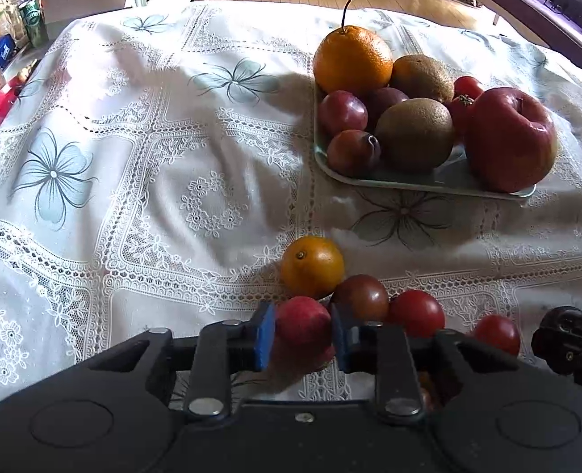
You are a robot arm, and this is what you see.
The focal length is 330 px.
the spot at [375, 190] behind the spot at [243, 378] (depth) (mm)	50
the spot at [524, 331] camera distance (mm)	180
the spot at [259, 197] depth estimate (mm)	216
line length the spot at [392, 189] to the spot at [491, 179] (mm)	77
